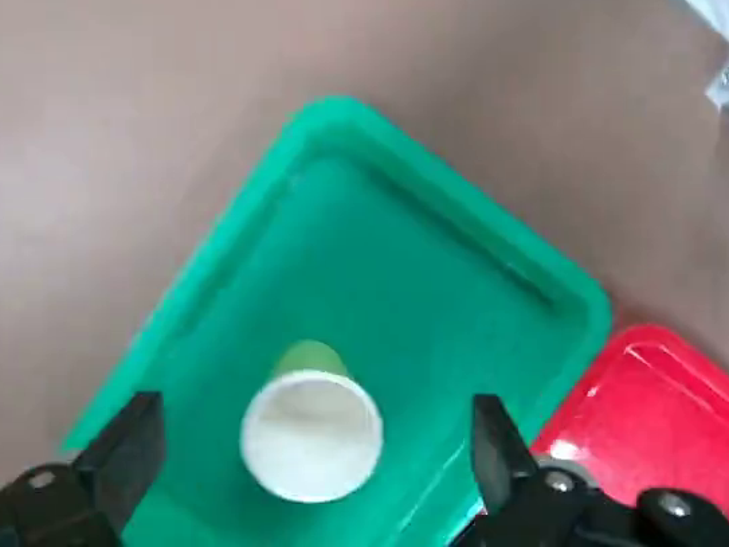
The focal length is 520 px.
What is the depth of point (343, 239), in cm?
36.3
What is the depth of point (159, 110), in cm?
34.5
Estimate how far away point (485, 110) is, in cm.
36.4
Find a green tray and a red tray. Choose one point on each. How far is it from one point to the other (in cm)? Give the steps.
Green tray: at (353, 243), depth: about 36.4 cm
Red tray: at (655, 415), depth: about 39.6 cm
Offset across the image: about 26.8 cm
Depth offset = 39.6 - 36.4 = 3.2 cm
Distance = sqrt(offset across the image^2 + depth offset^2) = sqrt(26.8^2 + 3.2^2) = 27.0 cm
